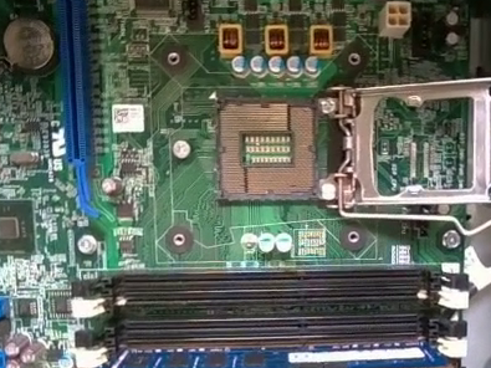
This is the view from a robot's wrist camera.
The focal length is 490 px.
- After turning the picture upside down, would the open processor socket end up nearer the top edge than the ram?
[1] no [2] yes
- [1]
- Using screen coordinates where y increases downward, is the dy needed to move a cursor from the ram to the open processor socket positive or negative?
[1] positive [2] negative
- [2]
